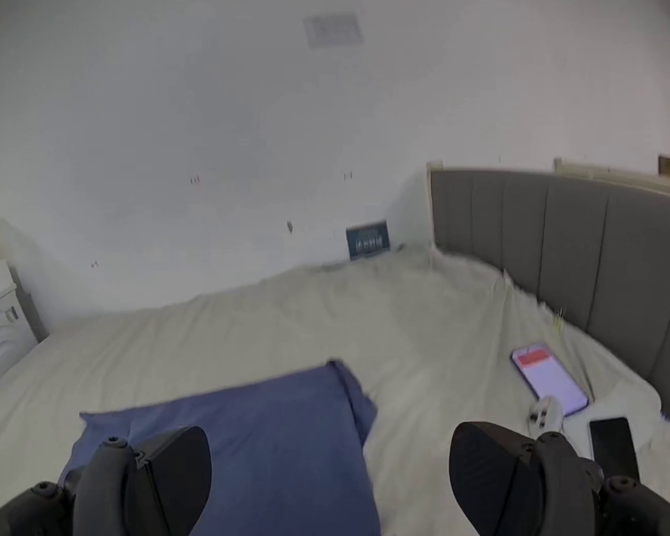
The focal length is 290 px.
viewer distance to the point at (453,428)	34.9 centimeters
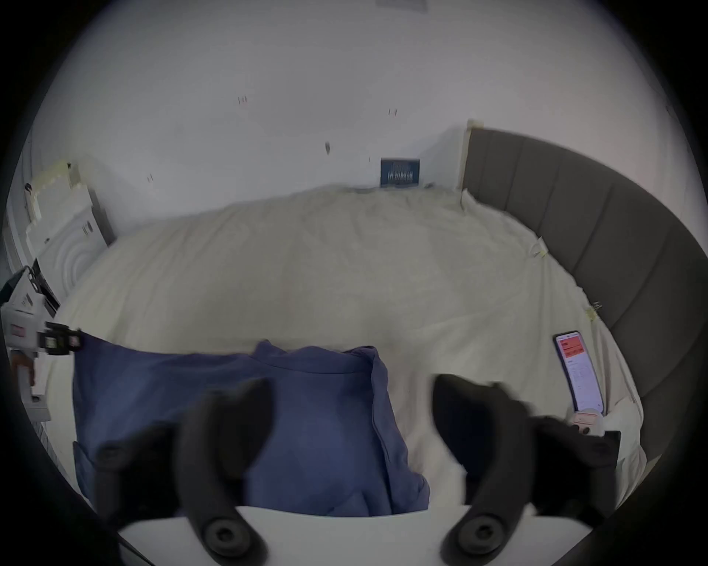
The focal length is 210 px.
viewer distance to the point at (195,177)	72.6 centimeters
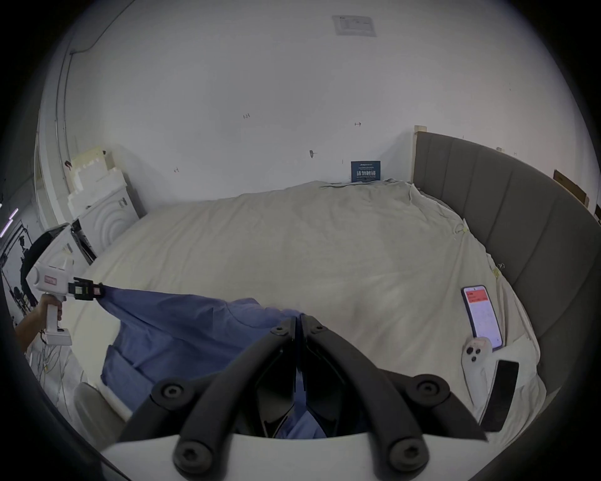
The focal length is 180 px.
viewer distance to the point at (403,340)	25.3 centimeters
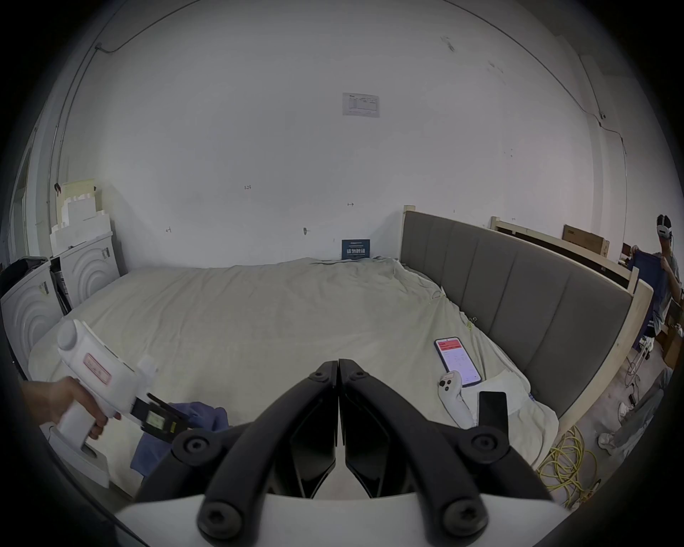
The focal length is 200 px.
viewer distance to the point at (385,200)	116.3 centimeters
